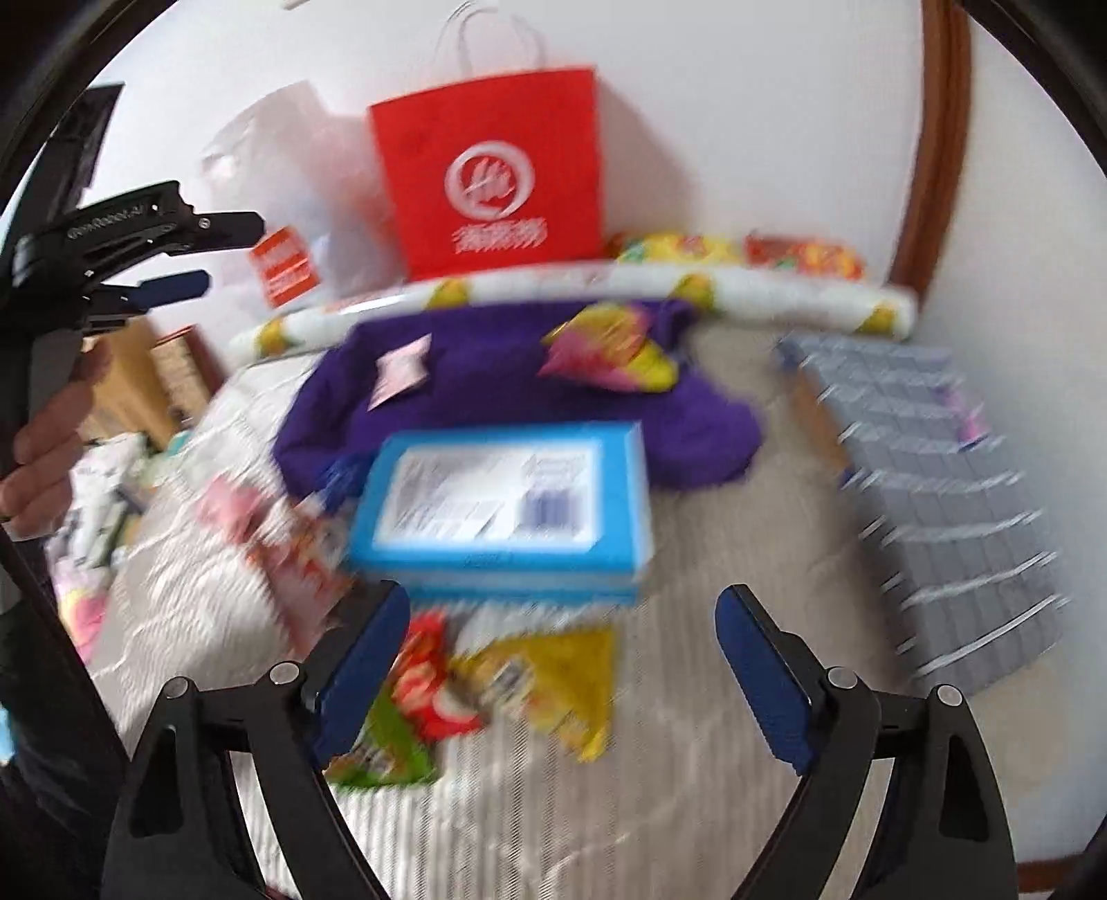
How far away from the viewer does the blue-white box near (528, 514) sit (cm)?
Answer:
around 21.1 centimeters
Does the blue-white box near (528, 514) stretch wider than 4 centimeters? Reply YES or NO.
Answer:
YES
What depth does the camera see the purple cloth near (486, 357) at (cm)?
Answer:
around 39.7 centimeters
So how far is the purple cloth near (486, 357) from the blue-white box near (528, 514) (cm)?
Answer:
around 23.4 centimeters
